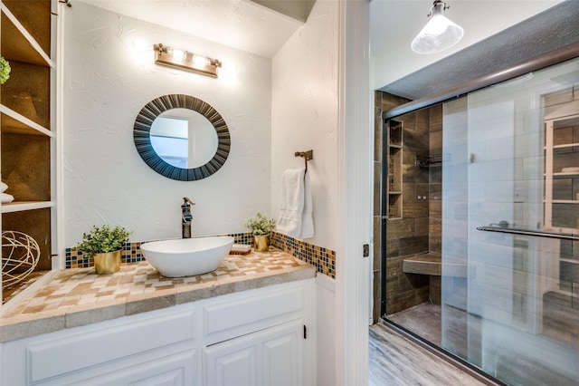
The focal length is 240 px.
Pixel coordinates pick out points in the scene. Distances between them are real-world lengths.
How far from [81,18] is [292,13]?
115cm

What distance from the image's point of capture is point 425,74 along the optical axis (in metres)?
1.97

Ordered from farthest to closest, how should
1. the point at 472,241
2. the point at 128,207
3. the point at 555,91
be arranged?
the point at 472,241 > the point at 555,91 > the point at 128,207

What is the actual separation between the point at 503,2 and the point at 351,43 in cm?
109

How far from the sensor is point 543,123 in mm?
1759

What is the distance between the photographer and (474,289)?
2.08 metres

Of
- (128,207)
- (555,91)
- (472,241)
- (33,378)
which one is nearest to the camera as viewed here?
(33,378)

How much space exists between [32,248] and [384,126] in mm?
2547

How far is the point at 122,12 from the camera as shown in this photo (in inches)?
53.2

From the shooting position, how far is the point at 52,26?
120 cm

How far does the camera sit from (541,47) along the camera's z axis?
1.61 meters

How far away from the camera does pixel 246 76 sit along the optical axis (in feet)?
5.64

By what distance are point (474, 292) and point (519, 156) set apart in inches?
46.9

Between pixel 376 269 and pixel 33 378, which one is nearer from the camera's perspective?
pixel 33 378

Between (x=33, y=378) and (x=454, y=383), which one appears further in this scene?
(x=454, y=383)

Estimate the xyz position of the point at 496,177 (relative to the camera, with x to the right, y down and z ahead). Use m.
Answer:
(1.76, -0.13, 2.02)

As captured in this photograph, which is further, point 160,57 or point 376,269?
point 376,269

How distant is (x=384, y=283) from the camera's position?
2252 millimetres

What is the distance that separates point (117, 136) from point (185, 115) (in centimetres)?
40

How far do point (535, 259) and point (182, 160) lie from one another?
105 inches

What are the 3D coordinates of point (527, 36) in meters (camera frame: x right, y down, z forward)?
(1.50, -0.98, 1.49)

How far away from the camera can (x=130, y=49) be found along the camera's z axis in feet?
4.56

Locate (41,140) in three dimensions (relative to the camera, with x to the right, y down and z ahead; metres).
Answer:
(-1.23, -0.26, 1.18)
